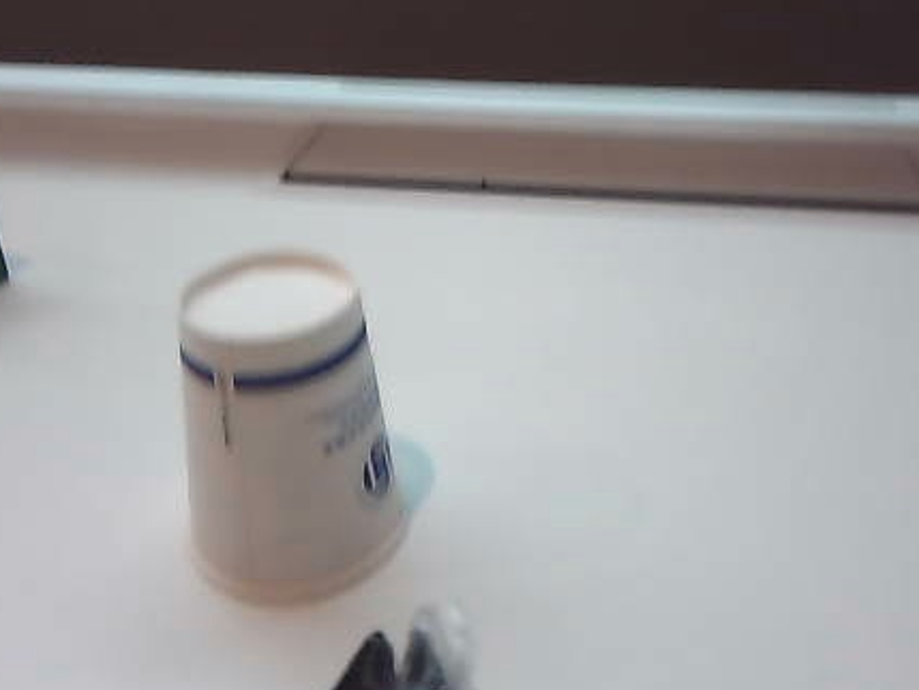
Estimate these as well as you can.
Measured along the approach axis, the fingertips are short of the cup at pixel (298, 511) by 0.15 m.
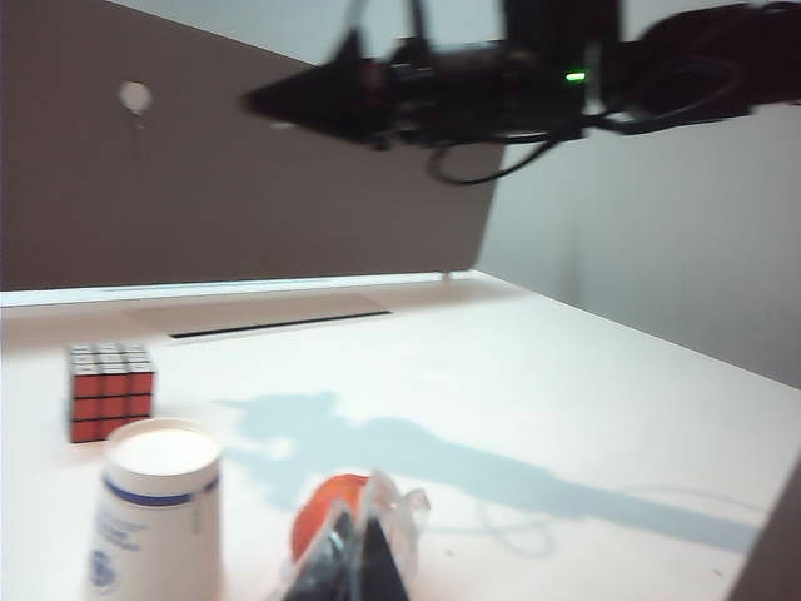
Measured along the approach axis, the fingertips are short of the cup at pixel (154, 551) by 0.11 m.
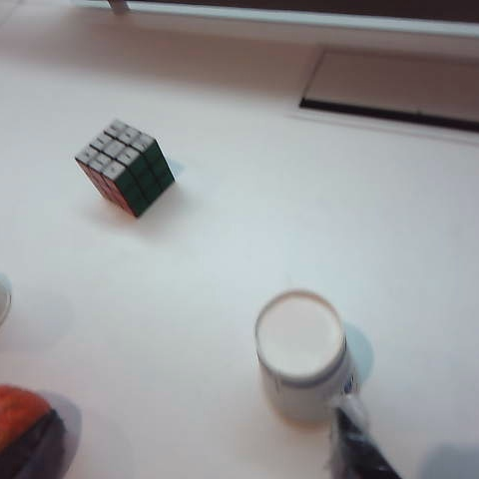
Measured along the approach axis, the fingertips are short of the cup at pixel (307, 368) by 0.13 m.
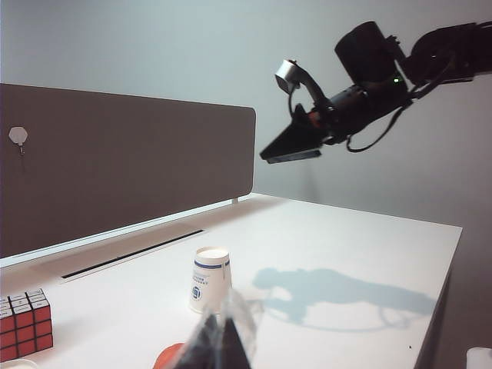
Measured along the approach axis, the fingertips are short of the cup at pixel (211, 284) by 0.32 m.
